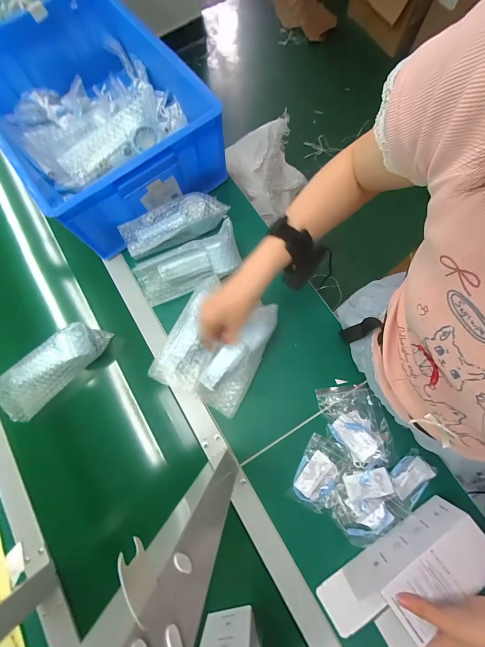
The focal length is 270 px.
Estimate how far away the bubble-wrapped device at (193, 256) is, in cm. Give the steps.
Edges: (142, 290), (235, 242)
True span ≈ 20.3 cm
Span in pixels = √((235 − 142)² + (290 − 242)²) = 105 px
Depth = focal length × true span / span in pixels = 270 × 20.3 / 105 = 52.2 cm
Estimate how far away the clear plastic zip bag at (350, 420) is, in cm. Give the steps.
Edges: (344, 385), (379, 465)
True span ≈ 15.0 cm
Span in pixels = √((379 − 344)² + (465 − 385)²) = 87 px
Depth = focal length × true span / span in pixels = 270 × 15.0 / 87 = 46.6 cm
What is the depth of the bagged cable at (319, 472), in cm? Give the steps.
Edges: (332, 439), (302, 503)
True span ≈ 11.8 cm
Span in pixels = √((332 − 302)² + (503 − 439)²) = 71 px
Depth = focal length × true span / span in pixels = 270 × 11.8 / 71 = 44.9 cm
